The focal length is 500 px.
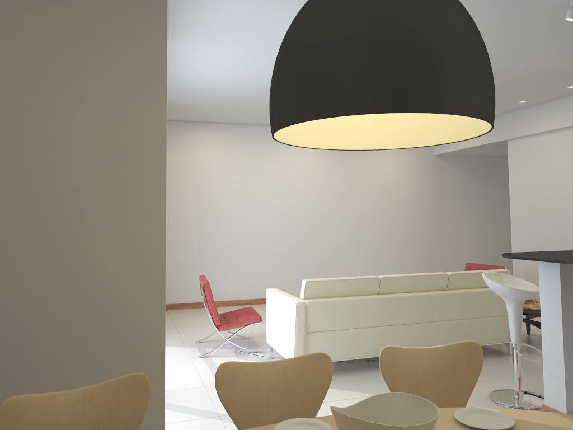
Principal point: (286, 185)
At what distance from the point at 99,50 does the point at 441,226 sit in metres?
8.62

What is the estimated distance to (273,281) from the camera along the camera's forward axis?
29.0 ft

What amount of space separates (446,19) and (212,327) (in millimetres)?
6332

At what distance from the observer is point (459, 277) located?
16.7ft

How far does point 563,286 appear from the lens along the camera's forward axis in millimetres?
3544

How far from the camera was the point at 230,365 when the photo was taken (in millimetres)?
2032

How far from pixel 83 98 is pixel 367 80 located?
6.40ft

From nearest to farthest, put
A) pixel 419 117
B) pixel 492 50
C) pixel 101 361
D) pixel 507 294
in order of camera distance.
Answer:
1. pixel 419 117
2. pixel 101 361
3. pixel 507 294
4. pixel 492 50

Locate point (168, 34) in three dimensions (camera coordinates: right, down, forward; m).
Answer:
(-1.09, -1.40, 4.58)

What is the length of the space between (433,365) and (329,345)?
7.91ft

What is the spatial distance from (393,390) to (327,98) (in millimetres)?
1614

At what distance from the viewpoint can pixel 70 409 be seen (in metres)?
1.77

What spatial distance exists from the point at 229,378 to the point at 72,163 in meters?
1.35

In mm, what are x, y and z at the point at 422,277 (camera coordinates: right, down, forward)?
(1358, 914, 4939)

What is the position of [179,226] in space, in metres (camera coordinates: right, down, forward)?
(-1.81, 0.69, 8.39)

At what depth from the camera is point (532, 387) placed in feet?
14.1

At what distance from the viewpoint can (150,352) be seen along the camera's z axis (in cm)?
259

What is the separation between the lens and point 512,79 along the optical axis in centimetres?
617

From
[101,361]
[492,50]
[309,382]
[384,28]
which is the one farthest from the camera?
[492,50]

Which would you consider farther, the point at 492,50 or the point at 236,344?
the point at 236,344

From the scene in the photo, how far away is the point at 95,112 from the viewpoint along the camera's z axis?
258 centimetres

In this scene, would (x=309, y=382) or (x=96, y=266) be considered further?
(x=96, y=266)

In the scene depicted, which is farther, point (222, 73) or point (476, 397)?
point (222, 73)
